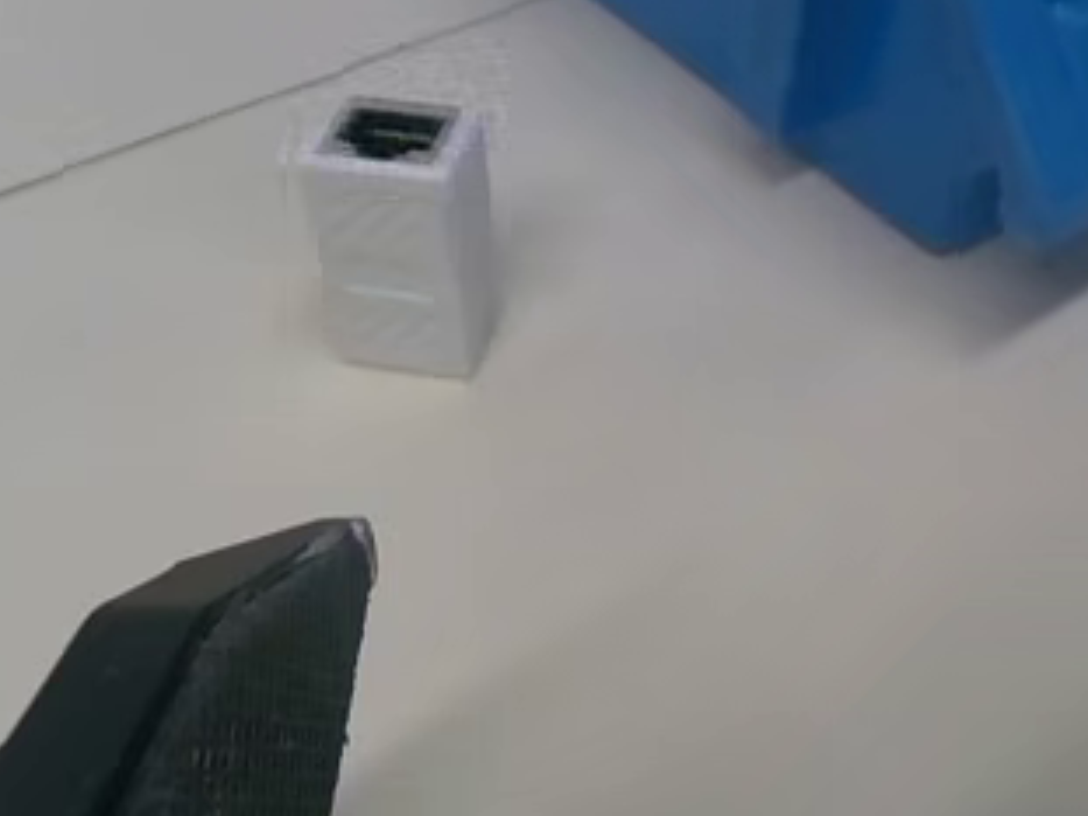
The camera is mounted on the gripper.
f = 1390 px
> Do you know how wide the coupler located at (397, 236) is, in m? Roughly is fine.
0.02 m
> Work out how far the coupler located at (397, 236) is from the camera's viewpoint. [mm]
177 mm
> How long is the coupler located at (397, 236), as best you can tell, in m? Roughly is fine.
0.04 m
